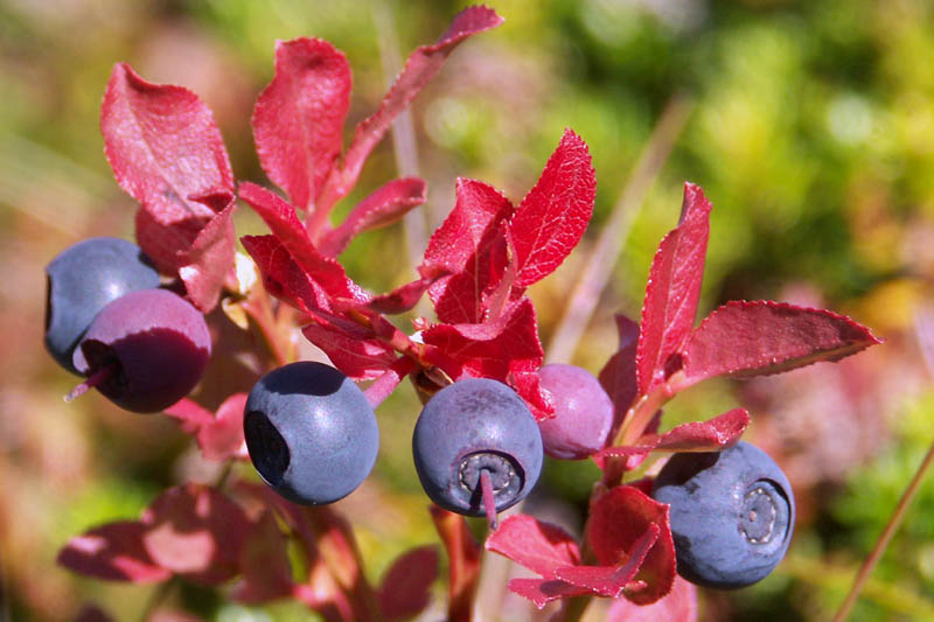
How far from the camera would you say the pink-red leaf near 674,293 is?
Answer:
Close to 82 mm.
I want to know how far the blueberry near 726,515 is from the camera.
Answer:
80 mm, roughly.
